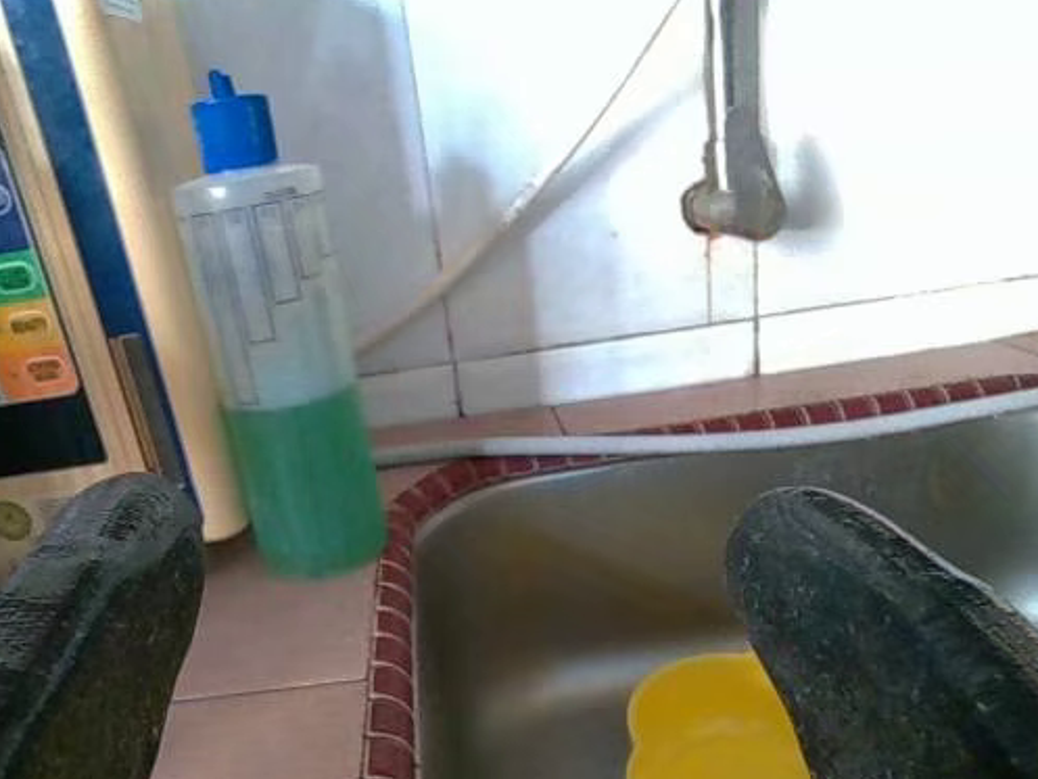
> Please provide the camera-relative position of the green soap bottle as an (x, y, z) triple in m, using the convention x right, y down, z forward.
(-0.062, -0.094, 0.315)
